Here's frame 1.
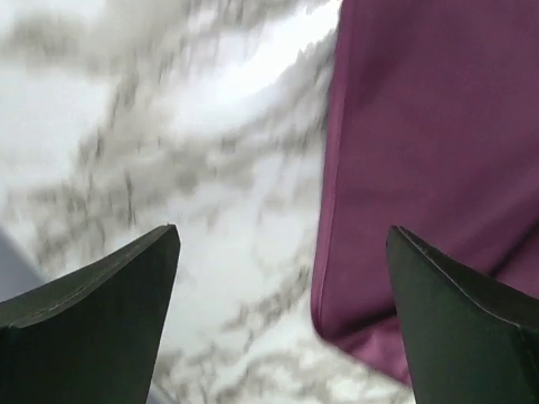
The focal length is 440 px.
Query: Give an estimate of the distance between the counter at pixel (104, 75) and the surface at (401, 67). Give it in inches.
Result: The straight-line distance between the counter at pixel (104, 75) and the surface at (401, 67) is 6.7 inches.
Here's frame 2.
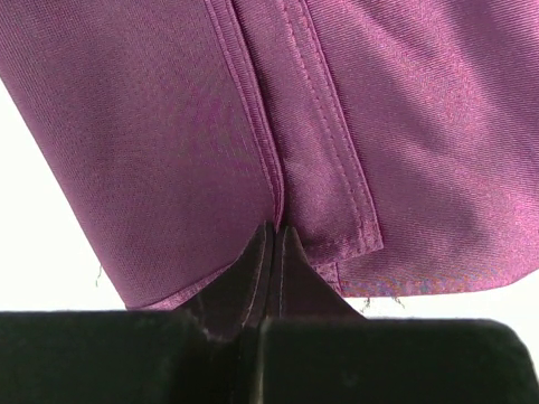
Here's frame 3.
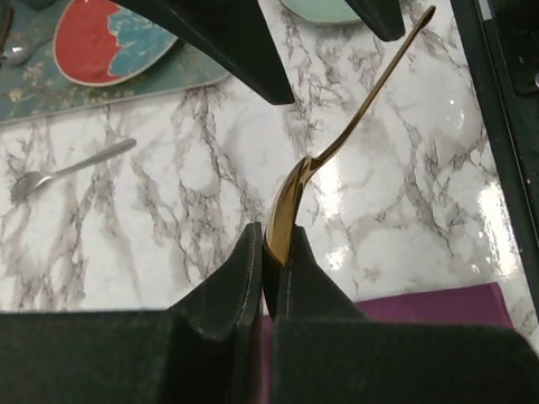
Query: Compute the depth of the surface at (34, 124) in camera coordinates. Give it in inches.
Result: The camera sees the surface at (34, 124) at a depth of 25.6 inches.
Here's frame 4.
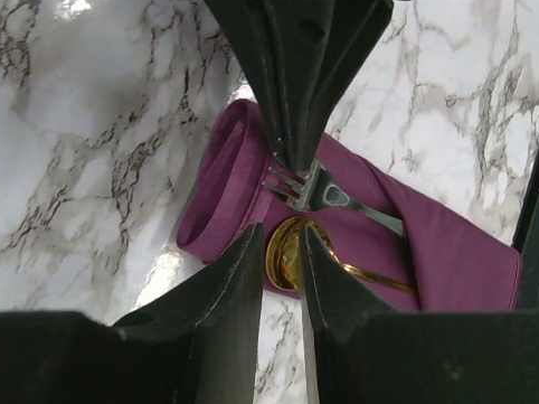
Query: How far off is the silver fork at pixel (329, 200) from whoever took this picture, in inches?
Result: The range from the camera to the silver fork at pixel (329, 200) is 8.7 inches.
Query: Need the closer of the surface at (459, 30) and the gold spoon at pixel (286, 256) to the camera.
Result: In the depth comparison of the surface at (459, 30) and the gold spoon at pixel (286, 256), the closer one is the gold spoon at pixel (286, 256).
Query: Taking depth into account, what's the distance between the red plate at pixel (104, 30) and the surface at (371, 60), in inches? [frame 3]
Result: The real-world distance between the red plate at pixel (104, 30) and the surface at (371, 60) is approximately 15.7 inches.
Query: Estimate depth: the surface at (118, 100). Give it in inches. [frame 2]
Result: The distance from the camera to the surface at (118, 100) is 5.2 inches.
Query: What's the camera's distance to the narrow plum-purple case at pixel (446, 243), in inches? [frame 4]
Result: The narrow plum-purple case at pixel (446, 243) sits 11.5 inches from the camera.
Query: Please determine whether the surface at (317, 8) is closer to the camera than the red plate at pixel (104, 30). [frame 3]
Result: yes
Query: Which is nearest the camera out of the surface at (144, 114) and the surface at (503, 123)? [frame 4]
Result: Between the surface at (144, 114) and the surface at (503, 123), the one that comes first in depth is the surface at (144, 114).
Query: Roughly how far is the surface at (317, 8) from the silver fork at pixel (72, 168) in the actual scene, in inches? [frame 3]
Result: A string stretched from the surface at (317, 8) to the silver fork at pixel (72, 168) would measure 15.3 inches.
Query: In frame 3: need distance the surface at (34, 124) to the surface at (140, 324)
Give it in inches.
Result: The real-world distance between the surface at (34, 124) and the surface at (140, 324) is approximately 28.0 inches.
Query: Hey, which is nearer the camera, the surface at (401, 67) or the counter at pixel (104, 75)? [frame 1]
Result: For the surface at (401, 67) versus the counter at pixel (104, 75), closer to the camera is the surface at (401, 67).
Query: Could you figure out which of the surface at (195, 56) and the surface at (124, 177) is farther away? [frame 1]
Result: Looking at the surface at (195, 56) and the surface at (124, 177), the one further back is the surface at (124, 177).
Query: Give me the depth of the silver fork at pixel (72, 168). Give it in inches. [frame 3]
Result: The silver fork at pixel (72, 168) sits 23.6 inches from the camera.
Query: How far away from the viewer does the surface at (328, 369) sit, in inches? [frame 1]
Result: By my estimate, the surface at (328, 369) is 12.4 inches from the camera.
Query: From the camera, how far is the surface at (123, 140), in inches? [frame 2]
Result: The camera's distance to the surface at (123, 140) comes out to 5.4 inches.
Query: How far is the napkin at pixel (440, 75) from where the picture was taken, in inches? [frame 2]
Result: By my estimate, the napkin at pixel (440, 75) is 4.6 inches from the camera.
